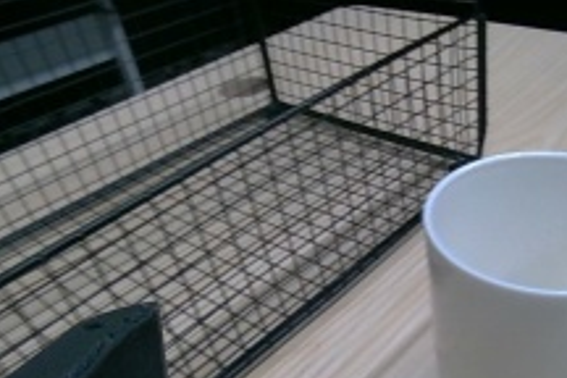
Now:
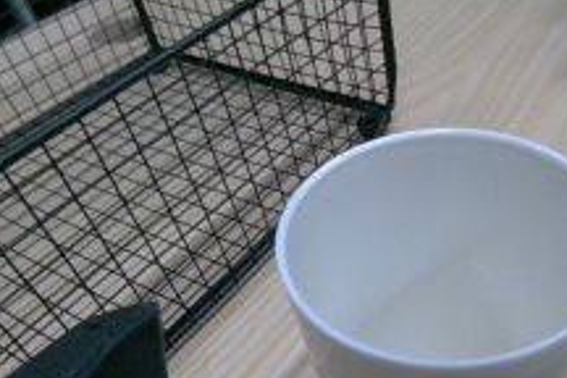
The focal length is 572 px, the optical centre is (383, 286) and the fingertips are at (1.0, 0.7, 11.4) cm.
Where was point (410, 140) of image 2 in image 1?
[518, 158]
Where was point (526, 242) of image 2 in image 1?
out of view
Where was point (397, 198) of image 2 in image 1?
[499, 206]
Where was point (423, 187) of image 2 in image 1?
[521, 199]
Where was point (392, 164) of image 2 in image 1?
[501, 177]
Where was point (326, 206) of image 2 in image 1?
[442, 211]
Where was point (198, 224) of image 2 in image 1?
[297, 250]
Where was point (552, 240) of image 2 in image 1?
out of view
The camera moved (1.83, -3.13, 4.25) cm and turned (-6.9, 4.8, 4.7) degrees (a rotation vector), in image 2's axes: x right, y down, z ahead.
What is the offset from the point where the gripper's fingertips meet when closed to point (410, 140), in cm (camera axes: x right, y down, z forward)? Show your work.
Match in image 1: (518, 158)
Lens distortion: small
With the camera's turn undone = (518, 158) rotated by (6.9, -4.8, -4.7) degrees = (458, 77)
Parallax in y = 77 − 140 = -63 px
Pixels from centre = 77 − 286 = -209 px
Depth = (focal length × move down − pixels from centre × move ahead) ÷ parallax = (572 × (-3.13) − (-209) × 4.25) ÷ (-63) = (-1790.36 − (-888.25)) ÷ (-63) = -902.11 ÷ (-63) = 14.3 cm
Right of the camera = (x − centre x) × depth ÷ focal length = (410 − 383) × 14.3 ÷ 572 = 0.7 cm
Down from the camera = (y − centre y) × depth ÷ focal length = (140 − 286) × 14.3 ÷ 572 = -3.7 cm
From the fingertips = (right, down, depth) − fingertips = (0.7, -3.7, 14.3) − (1.0, 0.7, 11.4) = (-0.3, -4.4, 2.9) cm
Would the fingertips close on that exact spot? no
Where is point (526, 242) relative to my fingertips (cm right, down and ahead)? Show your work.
Match in image 1: out of view, so can't triangulate
Estimated depth ≈ 15.7 cm
Right of the camera = (x − centre x) × depth ÷ focal length = (526 − 383) × 15.7 ÷ 572 = 3.9 cm
Down from the camera = (y − centre y) × depth ÷ focal length = (242 − 286) × 15.7 ÷ 572 = -1.2 cm
From the fingertips = (right, down, depth) − fingertips = (3.9, -1.2, 15.7) − (1.0, 0.7, 11.4) = (2.9, -1.9, 4.3) cm
Would the fingertips close on that exact spot? no
